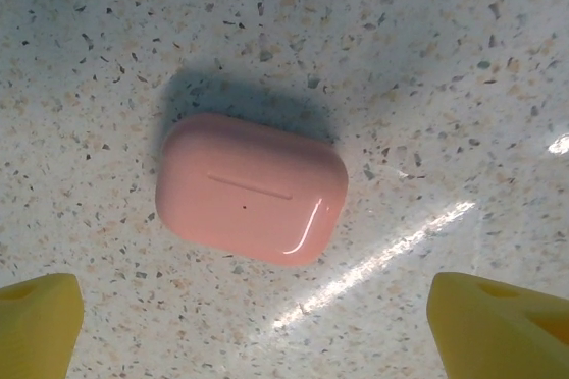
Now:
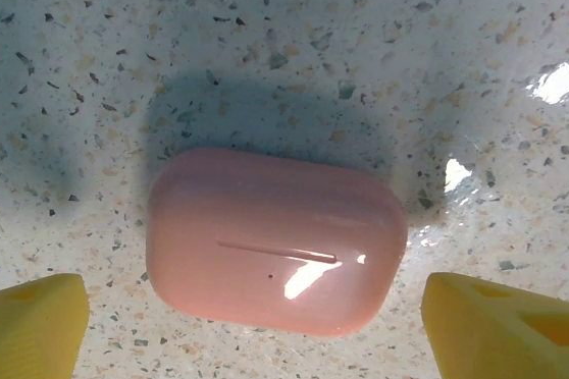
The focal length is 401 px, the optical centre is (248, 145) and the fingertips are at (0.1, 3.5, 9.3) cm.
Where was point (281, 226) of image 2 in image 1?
[256, 169]
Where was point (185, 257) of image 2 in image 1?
[184, 187]
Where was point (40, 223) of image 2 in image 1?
[77, 165]
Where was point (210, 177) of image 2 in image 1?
[209, 131]
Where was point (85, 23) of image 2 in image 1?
[133, 17]
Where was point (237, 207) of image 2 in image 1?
[225, 152]
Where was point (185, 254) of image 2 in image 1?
[184, 185]
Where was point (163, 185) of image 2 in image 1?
[174, 135]
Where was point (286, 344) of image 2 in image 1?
[256, 286]
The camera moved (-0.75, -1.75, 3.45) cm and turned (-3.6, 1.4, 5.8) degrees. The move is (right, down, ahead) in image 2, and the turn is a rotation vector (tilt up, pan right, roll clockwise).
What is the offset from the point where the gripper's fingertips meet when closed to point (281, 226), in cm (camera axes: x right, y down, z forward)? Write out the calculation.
Same point in image 1: (256, 169)
Lens distortion: small
Without the rotation = (256, 169) rotated by (3.6, -1.4, -5.8) degrees = (247, 143)
Disparity in y = 143 − 226 = -83 px
Pixels from centre = 143 − 145 = -2 px
Depth = (focal length × move down − pixels from centre × move ahead) / disparity = (401 × (-1.75) − (-2) × 3.45) / (-83) = (-701.75 − (-6.9)) / (-83) = -694.85 / (-83) = 8.4 cm
Right of the camera = (x − centre x) × depth / focal length = (281 − 248) × 8.4 / 401 = 0.7 cm
Down from the camera = (y − centre y) × depth / focal length = (226 − 145) × 8.4 / 401 = 1.7 cm
From the fingertips = (right, down, depth) − fingertips = (0.7, 1.7, 8.4) − (0.1, 3.5, 9.3) = (0.6, -1.8, -0.9) cm
Between the fingers? no
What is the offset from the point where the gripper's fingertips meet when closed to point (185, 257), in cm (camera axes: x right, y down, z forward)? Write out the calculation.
Same point in image 1: (184, 187)
Lens distortion: small
Without the rotation = (184, 187) rotated by (3.6, -1.4, -5.8) degrees = (178, 169)
Disparity in y = 169 − 257 = -88 px
Pixels from centre = 169 − 145 = 24 px
Depth = (focal length × move down − pixels from centre × move ahead) / disparity = (401 × (-1.75) − 24 × 3.45) / (-88) = (-701.75 − 82.8) / (-88) = -784.55 / (-88) = 8.9 cm
Right of the camera = (x − centre x) × depth / focal length = (185 − 248) × 8.9 / 401 = -1.4 cm
Down from the camera = (y − centre y) × depth / focal length = (257 − 145) × 8.9 / 401 = 2.5 cm
From the fingertips = (right, down, depth) − fingertips = (-1.4, 2.5, 8.9) − (0.1, 3.5, 9.3) = (-1.5, -1.0, -0.4) cm
Between the fingers? maybe
